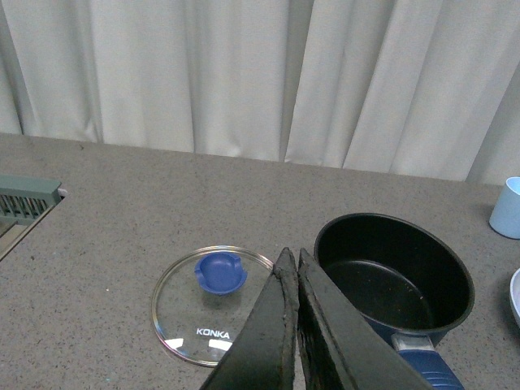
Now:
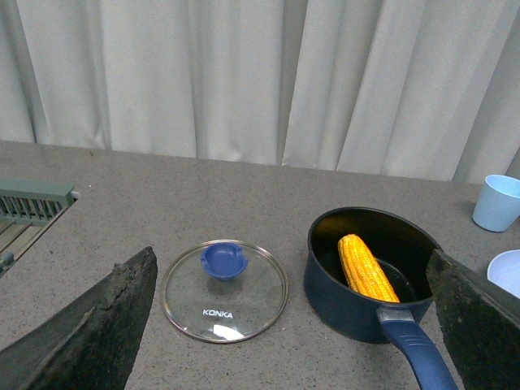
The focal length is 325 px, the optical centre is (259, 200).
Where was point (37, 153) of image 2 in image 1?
[24, 146]
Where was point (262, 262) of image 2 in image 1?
[263, 271]
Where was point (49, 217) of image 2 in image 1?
[35, 215]
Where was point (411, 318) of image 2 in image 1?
[431, 347]
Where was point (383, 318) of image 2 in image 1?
[399, 346]
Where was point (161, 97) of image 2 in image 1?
[156, 88]
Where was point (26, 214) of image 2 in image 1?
[10, 212]
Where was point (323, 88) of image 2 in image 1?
[331, 79]
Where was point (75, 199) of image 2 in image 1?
[63, 197]
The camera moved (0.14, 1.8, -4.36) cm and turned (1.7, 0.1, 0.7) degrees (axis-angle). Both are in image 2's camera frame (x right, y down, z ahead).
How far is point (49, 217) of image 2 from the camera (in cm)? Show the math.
In image 1: (35, 215)
Lens distortion: small
Corrected for the turn = (35, 215) rotated by (-1.7, -0.1, -0.7) degrees = (34, 227)
Disparity in x = 34 - 49 = -15 px
Pixels from centre = 34 - 259 = -225 px
Depth = (focal length * move right - pixels from centre * move ahead) / disparity = (325 * 0.14 - (-225) * (-4.36)) / (-15) = (45.5 - 981) / (-15) = -935.5 / (-15) = 62.4 cm
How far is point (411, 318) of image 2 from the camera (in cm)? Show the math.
In image 1: (431, 347)
Lens distortion: small
Corrected for the turn = (431, 347) rotated by (-1.7, -0.1, -0.7) degrees = (435, 356)
Disparity in y = 356 - 318 = 38 px
Pixels from centre = 356 - 200 = 156 px
Depth = (focal length * move down - pixels from centre * move ahead) / disparity = (325 * 1.8 - 156 * (-4.36)) / 38 = (585 - (-680.16)) / 38 = 1265.16 / 38 = 33.3 cm
